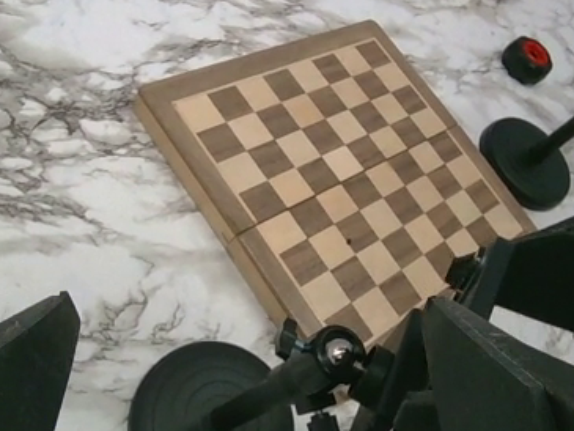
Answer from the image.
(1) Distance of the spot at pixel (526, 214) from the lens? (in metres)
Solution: 0.606 m
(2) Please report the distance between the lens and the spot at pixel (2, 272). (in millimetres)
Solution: 400 mm
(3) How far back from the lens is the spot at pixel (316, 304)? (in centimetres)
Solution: 45.7 cm
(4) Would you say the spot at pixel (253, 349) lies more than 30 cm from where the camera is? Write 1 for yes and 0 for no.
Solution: 1
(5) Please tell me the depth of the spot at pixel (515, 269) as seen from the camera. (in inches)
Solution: 10.0 in
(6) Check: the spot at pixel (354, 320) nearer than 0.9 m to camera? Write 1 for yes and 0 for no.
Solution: 1
